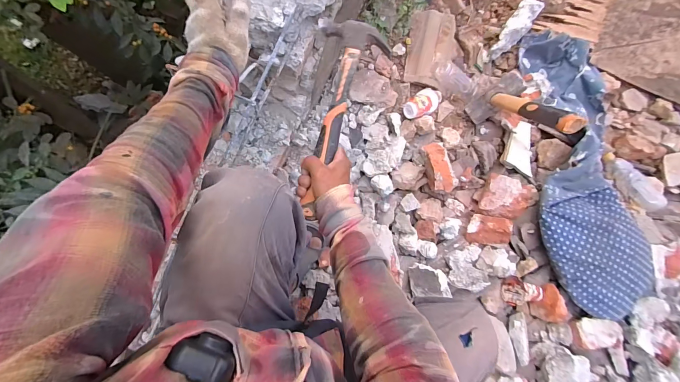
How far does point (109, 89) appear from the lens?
1251mm

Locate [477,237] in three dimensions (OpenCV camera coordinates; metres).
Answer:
(0.350, 0.118, 0.774)

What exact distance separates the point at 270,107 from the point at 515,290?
27.42 inches

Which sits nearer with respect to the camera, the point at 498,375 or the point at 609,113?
the point at 498,375

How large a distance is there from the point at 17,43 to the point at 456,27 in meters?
1.728

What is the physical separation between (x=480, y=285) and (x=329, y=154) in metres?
0.493

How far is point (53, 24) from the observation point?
98.8 centimetres

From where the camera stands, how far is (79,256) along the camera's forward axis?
20.6 cm

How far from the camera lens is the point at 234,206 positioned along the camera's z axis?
31.9 cm

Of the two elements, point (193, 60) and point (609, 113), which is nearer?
point (193, 60)

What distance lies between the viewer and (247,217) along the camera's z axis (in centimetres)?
32.1

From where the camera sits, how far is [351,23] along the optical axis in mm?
474

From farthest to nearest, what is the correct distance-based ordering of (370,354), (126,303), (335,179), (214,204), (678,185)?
(678,185) → (335,179) → (370,354) → (214,204) → (126,303)

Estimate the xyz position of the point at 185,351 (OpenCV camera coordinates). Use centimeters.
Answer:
(-11.7, 12.1, 23.0)

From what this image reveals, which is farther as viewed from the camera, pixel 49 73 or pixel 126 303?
pixel 49 73

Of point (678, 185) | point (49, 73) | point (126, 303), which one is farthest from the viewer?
point (49, 73)

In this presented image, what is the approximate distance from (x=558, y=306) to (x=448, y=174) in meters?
0.390

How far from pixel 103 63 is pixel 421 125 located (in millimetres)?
1255

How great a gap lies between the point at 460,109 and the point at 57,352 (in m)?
0.900

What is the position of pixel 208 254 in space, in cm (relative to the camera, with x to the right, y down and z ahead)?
(-14.3, 6.9, 33.1)

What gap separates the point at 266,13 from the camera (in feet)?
1.540

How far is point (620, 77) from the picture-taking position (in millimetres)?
816

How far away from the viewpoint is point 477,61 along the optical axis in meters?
0.873
